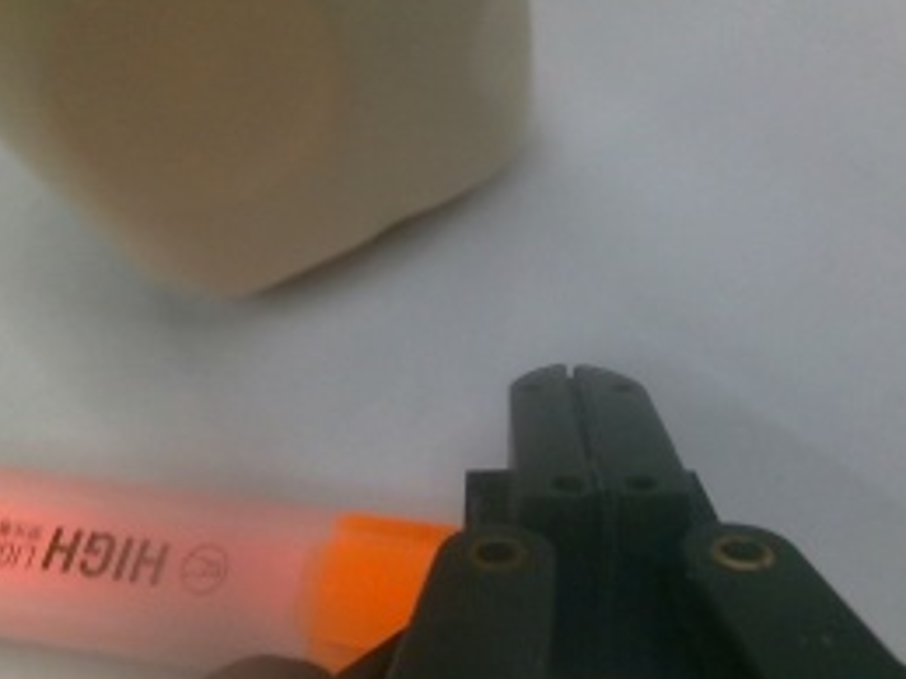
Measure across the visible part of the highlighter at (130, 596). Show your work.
Real size ~ 2.5 cm
Opposite edges: (123, 656), (143, 489)
Apparent size = sqrt((143 - 123)**2 + (656 - 489)**2) = 168 px
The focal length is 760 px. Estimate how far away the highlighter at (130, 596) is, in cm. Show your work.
Depth = focal length * real size / apparent size = 760 * 2.5 / 168 = 11.3 cm
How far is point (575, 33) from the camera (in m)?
0.162
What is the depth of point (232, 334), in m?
0.139
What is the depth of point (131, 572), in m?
0.108
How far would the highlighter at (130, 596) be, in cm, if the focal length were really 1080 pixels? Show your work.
Depth = focal length * real size / apparent size = 1080 * 2.5 / 168 = 16.1 cm
